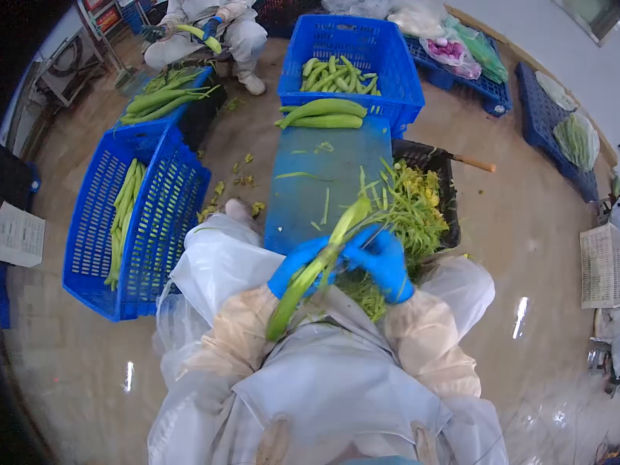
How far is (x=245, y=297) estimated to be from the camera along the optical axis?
379mm

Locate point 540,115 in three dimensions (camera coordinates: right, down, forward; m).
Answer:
(1.606, -0.918, 0.940)

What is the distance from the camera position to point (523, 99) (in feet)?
3.273

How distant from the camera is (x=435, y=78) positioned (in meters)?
1.048

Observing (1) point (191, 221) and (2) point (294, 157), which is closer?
(2) point (294, 157)

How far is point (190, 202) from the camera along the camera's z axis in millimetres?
895

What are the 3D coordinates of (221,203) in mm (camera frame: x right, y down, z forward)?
(-392, -128, 997)

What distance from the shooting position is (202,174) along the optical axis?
3.140 feet

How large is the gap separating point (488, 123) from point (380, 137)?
0.968 metres

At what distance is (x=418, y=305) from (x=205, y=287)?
0.394 meters

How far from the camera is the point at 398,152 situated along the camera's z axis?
2.486 ft

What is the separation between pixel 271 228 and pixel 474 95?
1431 millimetres

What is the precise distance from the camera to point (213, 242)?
16.92 inches

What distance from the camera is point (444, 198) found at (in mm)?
699

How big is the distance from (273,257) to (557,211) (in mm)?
1774

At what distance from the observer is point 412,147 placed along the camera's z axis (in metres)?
0.739

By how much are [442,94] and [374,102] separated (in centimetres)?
82.5

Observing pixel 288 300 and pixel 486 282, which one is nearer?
pixel 288 300

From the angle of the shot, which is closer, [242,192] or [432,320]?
[432,320]

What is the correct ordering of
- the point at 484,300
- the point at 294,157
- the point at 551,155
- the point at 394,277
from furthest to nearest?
the point at 551,155, the point at 294,157, the point at 484,300, the point at 394,277

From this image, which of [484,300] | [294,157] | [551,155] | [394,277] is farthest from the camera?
[551,155]

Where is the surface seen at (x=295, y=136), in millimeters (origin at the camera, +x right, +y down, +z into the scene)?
(-50, -288, 675)

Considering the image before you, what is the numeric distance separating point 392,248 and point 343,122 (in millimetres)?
473
